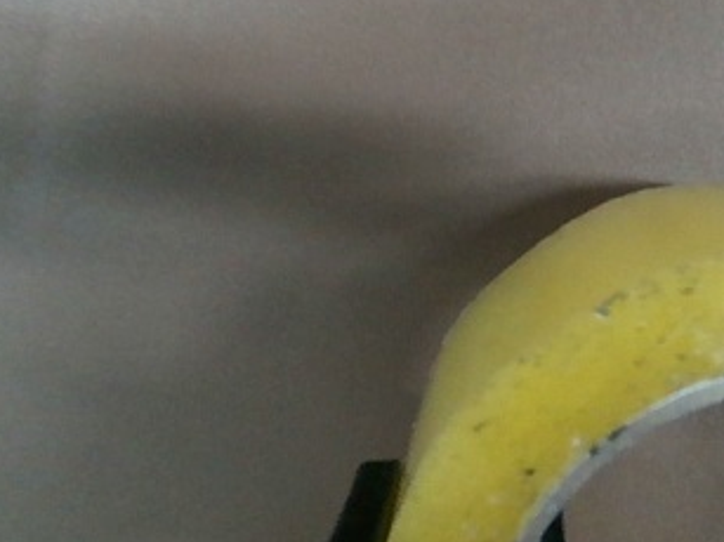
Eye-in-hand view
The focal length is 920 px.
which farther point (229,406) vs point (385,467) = point (229,406)
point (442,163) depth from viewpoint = 19 cm
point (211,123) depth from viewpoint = 20 cm
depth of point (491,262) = 19 cm
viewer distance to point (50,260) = 21 cm
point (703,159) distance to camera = 18 cm
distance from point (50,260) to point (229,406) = 5 cm
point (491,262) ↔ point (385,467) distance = 5 cm
